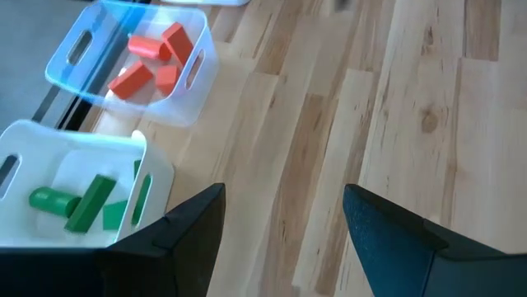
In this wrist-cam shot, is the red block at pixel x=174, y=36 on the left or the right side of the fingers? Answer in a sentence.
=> Aligning the TCP with the red block at pixel x=174, y=36 requires a shift to the left.
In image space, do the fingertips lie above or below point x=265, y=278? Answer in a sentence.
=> The fingertips appear above point x=265, y=278 in the frame.
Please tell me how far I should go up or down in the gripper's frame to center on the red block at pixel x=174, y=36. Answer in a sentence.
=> For the arm to point straight at the red block at pixel x=174, y=36, its up/down shift in the end effector's frame is 7.8 cm up.
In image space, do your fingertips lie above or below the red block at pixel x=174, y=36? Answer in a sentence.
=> In the picture, the fingertips are below the red block at pixel x=174, y=36.
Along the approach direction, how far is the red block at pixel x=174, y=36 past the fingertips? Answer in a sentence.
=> Along where the gripper points, the separation between its tips and the red block at pixel x=174, y=36 is 29.0 cm.
